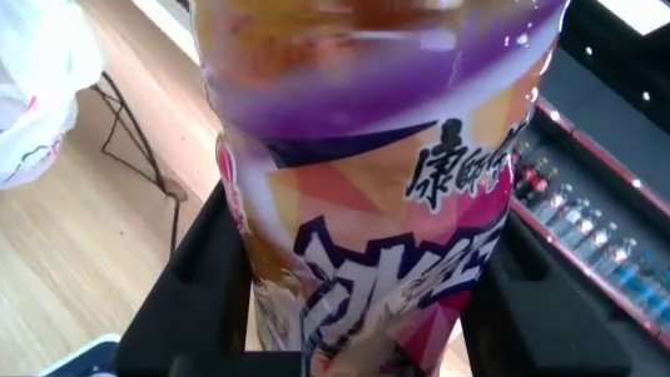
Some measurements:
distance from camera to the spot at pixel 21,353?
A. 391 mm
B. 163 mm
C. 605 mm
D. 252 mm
D.
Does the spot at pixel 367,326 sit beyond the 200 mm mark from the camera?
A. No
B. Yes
A.
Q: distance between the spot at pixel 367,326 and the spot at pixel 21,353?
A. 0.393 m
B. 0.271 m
B.
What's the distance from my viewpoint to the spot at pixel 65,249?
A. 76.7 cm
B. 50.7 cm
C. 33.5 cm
C.
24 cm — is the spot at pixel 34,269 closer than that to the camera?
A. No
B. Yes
A.
